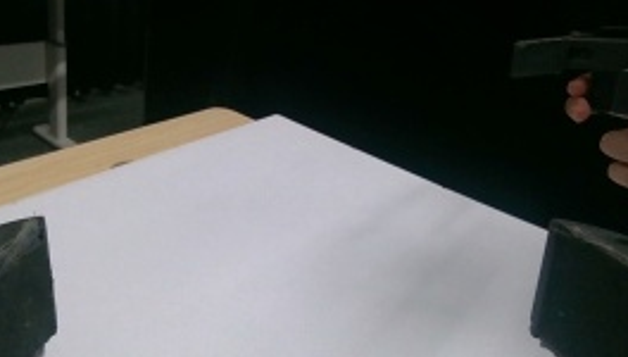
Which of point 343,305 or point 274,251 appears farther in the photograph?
point 274,251

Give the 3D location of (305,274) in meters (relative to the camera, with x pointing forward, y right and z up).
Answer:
(0.430, -0.008, -0.080)

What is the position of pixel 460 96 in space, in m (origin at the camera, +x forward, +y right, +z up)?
(1.025, 0.271, 0.153)

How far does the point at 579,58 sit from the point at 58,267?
0.397 m

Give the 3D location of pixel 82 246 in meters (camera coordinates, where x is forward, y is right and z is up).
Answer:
(0.393, -0.186, -0.054)

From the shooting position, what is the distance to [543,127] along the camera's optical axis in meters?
0.941

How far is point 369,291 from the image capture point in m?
0.431

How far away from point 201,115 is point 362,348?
0.457 m

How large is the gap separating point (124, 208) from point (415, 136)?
75.4 cm

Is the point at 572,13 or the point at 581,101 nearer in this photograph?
the point at 581,101

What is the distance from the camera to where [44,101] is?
216.0cm

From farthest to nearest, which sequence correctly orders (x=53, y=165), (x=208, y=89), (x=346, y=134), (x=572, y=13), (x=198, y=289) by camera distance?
1. (x=208, y=89)
2. (x=346, y=134)
3. (x=572, y=13)
4. (x=53, y=165)
5. (x=198, y=289)

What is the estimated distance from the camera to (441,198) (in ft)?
2.002

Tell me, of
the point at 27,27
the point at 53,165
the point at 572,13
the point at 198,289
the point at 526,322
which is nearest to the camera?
the point at 198,289

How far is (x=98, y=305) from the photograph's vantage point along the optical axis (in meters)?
0.343

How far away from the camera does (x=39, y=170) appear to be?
51.1 cm

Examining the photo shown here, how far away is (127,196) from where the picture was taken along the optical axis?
469 millimetres

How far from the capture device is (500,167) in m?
0.995

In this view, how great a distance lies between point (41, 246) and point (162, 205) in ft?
1.322

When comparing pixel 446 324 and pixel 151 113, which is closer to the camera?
pixel 446 324

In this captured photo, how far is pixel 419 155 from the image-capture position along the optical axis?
109.6 cm

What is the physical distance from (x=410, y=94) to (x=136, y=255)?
801 millimetres

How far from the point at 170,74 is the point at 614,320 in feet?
5.419
